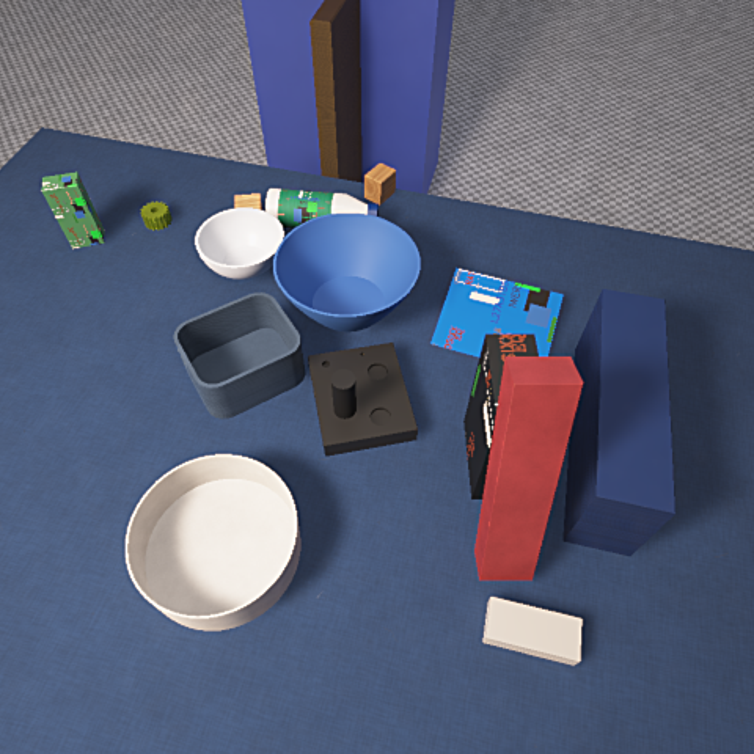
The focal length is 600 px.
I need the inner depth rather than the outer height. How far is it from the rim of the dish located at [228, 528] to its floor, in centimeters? 4.5 cm
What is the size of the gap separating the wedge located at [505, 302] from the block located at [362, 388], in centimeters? 4.7 cm
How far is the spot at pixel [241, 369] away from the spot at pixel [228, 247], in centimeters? 19.4 cm
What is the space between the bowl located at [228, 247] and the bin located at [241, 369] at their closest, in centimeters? 5.8 cm
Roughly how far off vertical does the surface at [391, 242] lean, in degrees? 25 deg
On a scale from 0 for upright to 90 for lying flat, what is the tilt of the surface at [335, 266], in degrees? 33 deg
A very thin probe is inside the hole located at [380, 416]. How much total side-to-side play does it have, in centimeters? 2.1 cm
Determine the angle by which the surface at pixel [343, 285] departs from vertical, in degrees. 89 deg
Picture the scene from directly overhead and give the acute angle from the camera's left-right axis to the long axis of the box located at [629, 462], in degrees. 77 deg
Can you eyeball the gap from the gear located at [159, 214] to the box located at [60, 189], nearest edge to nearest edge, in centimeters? 5.2 cm
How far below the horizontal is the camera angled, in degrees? 55 deg
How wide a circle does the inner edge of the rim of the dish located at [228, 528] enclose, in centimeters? 14.1 cm
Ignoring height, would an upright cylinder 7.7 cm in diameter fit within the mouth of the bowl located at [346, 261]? yes
